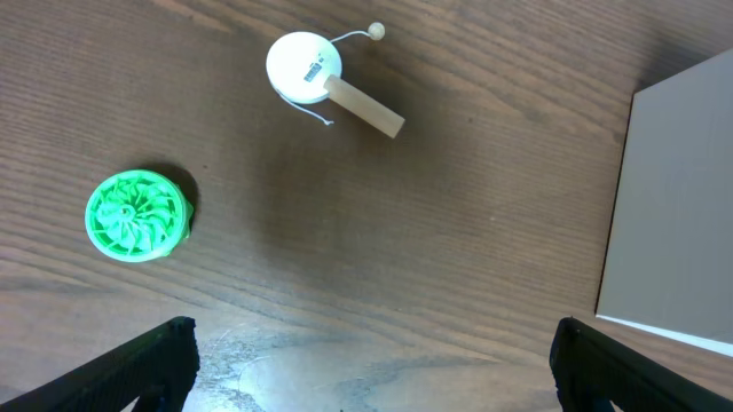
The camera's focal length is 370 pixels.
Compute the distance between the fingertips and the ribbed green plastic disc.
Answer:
Approx. 0.173 metres.
